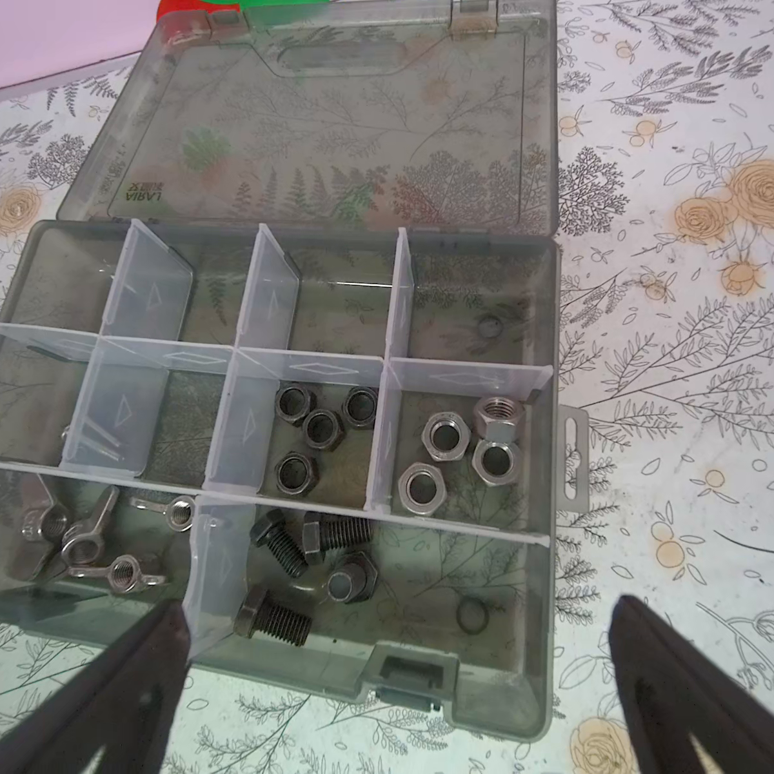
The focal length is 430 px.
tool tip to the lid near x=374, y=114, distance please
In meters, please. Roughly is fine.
It's 0.31 m.
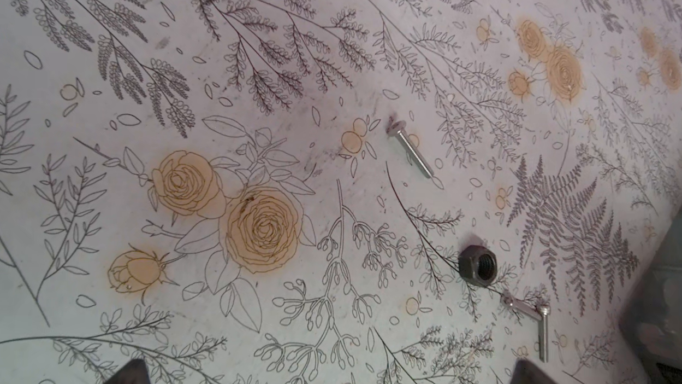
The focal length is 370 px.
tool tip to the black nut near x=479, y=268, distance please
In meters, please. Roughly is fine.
It's 0.16 m.
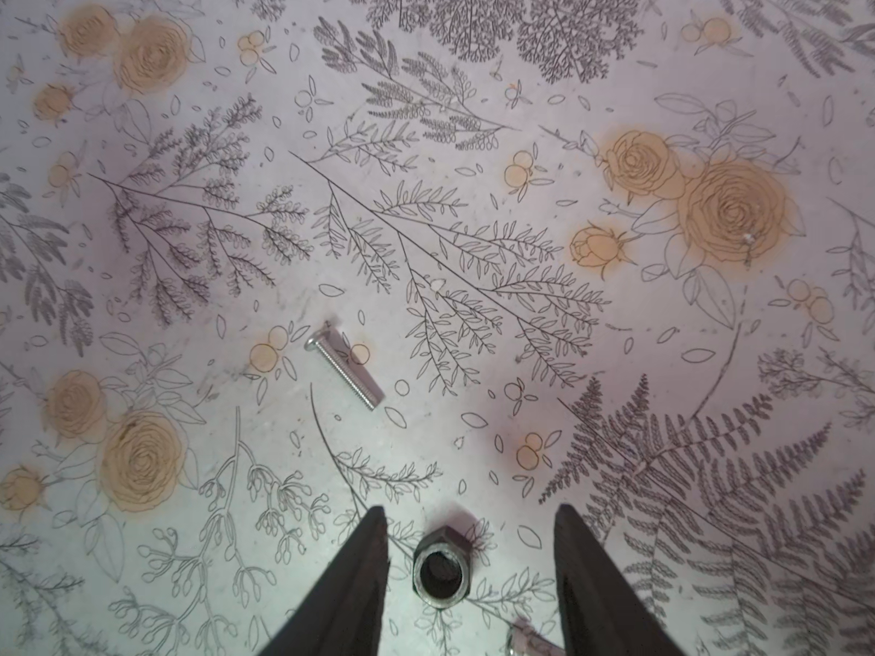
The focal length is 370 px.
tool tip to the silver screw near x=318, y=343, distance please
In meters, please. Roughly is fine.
It's 0.09 m.
